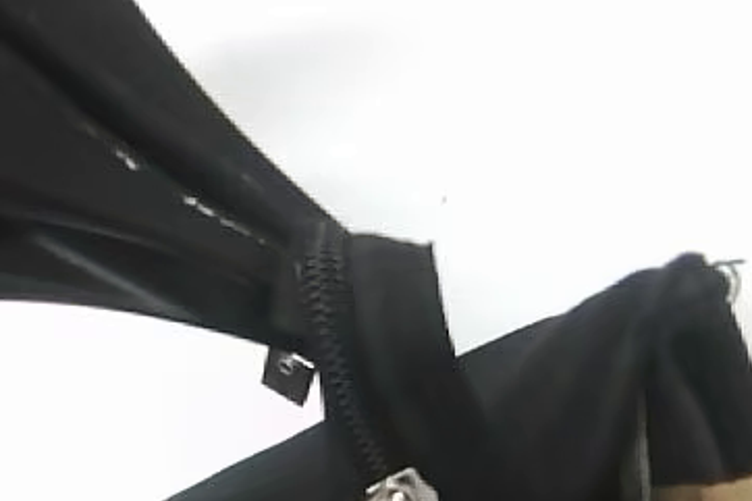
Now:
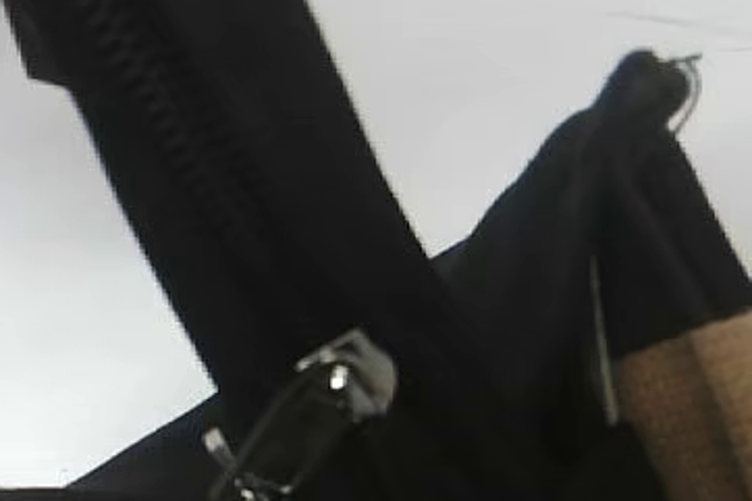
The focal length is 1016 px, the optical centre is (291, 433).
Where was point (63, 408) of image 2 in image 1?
[174, 384]
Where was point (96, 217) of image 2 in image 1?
hidden
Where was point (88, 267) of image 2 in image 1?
hidden
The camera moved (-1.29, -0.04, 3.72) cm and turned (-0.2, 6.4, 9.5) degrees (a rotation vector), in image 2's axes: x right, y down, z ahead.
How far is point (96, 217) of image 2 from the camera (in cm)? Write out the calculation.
In image 1: hidden, so can't triangulate
Depth ≈ 32.4 cm
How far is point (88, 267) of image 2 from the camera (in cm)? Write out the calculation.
In image 1: hidden, so can't triangulate
Depth ≈ 32.3 cm
